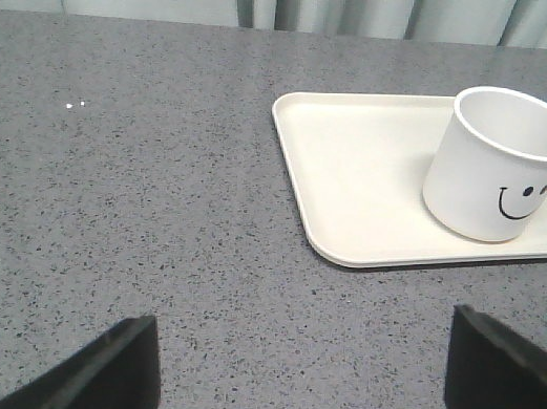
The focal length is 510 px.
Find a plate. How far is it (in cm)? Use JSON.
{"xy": [358, 151], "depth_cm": 46.4}
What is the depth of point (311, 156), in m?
0.45
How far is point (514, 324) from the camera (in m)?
0.35
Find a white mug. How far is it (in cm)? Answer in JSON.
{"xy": [524, 135], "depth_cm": 39.4}
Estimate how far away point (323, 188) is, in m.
0.42
